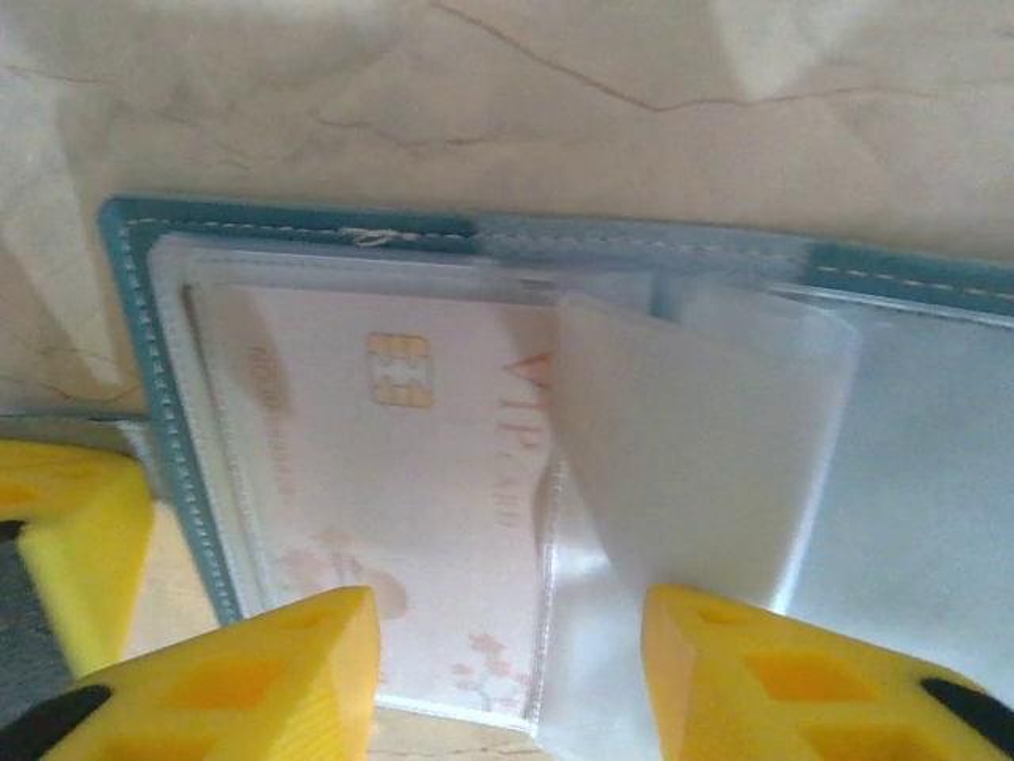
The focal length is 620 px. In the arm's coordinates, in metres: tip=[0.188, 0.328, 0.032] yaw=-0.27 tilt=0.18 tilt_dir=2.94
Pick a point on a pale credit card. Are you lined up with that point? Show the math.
Pale credit card: at (398, 460)
Where the gripper would land: (521, 565)
Gap right in the picture ≈ -0.020 m
Gap up in the picture ≈ 0.018 m
Picture right, in the arm's axes = (cos(yaw), sin(yaw)) = (cos(-0.27), sin(-0.27)) = (0.964, -0.267)
Picture up, in the arm's axes = (-sin(yaw), cos(yaw)) = (0.267, 0.964)
Move = gap right × picture right + gap up × picture up = -0.020 × (0.964, -0.267) + 0.018 × (0.267, 0.964) = (-0.014, 0.023) m
Goal = tip + move = (0.188, 0.328) + (-0.014, 0.023) = (0.174, 0.351) m
Distance to move = √((-0.014)² + 0.023²) = 0.027 m
Lined up (within 0.02 m)? 0.027 ≥ 0.02, so no
